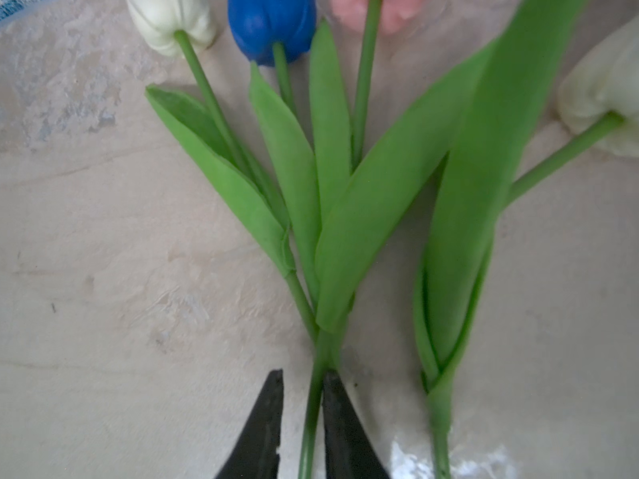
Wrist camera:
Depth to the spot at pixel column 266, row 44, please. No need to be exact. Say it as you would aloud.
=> ten centimetres
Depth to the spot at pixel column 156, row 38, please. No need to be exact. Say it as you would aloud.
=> eleven centimetres
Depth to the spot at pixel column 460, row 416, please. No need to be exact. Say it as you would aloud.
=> ten centimetres
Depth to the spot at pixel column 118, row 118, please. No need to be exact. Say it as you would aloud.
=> thirteen centimetres
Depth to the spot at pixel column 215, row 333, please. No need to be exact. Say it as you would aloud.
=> twelve centimetres
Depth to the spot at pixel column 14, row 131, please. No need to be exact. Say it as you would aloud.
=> fourteen centimetres
